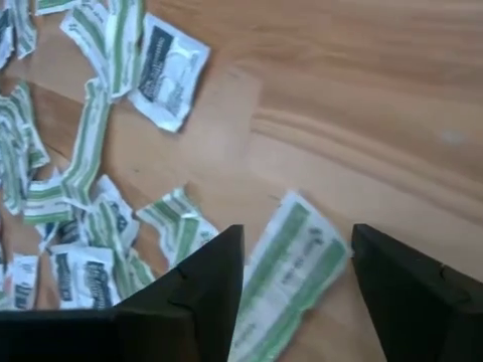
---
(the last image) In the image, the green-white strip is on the left.
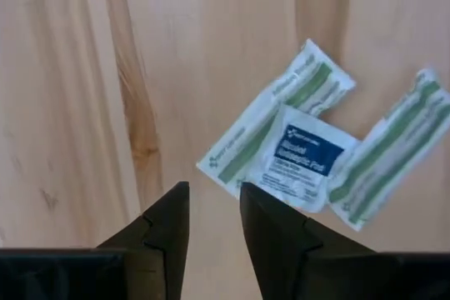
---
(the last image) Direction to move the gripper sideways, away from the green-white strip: left.
